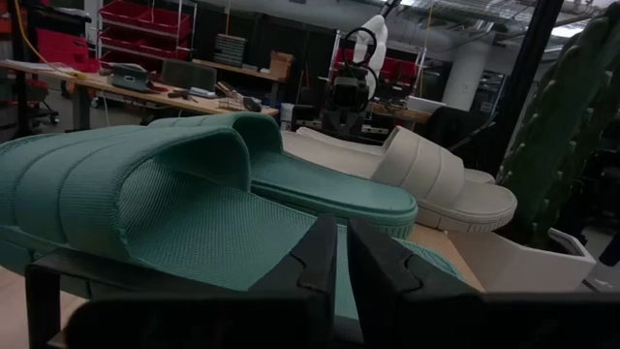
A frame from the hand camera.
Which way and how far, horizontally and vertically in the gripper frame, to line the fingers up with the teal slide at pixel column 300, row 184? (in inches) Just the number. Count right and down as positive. -0.8, 1.3
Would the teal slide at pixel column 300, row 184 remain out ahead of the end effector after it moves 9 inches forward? nope
